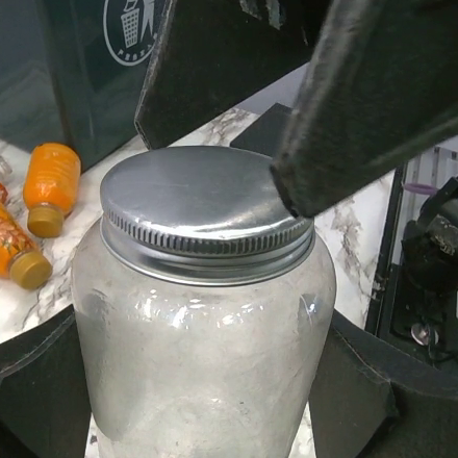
Question: In a selfie-style mirrored version of this photo, is the bottle @ <53, 175> on the left side?
A: no B: yes
Answer: A

Question: Which side of the lid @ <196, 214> is the bottle @ <53, 175> on, left or right?
A: left B: right
Answer: A

Question: If the two objects were slid sideways until they lined up along the camera's line of sight, which would block the other from view, the bottle @ <53, 175> or the lid?
A: the bottle B: the lid
Answer: B

Question: Viewing this photo the right way up, on which side of the lid does the cap @ <32, 269> appear: right or left?
A: left B: right
Answer: A

Question: Starting at the camera, which would the arm touch after the longer straight move, the cap @ <32, 269> or the lid?
A: the cap B: the lid
Answer: A

Question: With a gradient filter shading the lower part of the frame, which of the bottle @ <53, 175> or the cap @ <32, 269> receives heavier shading?
A: the bottle B: the cap
Answer: B

